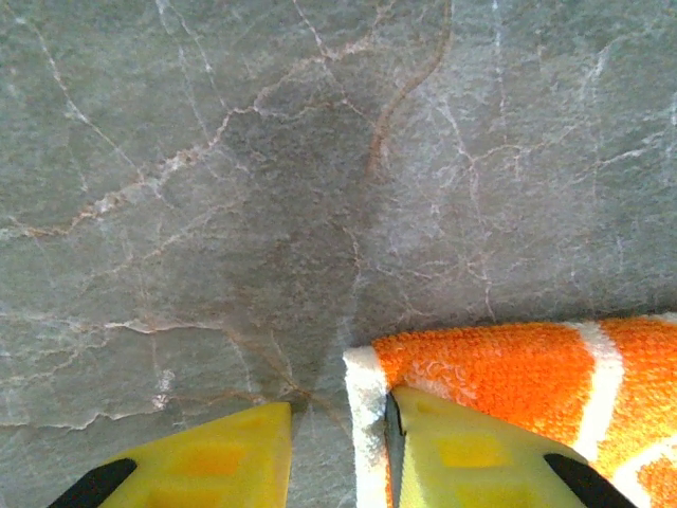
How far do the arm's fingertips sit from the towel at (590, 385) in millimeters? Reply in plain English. That's about 56 mm.
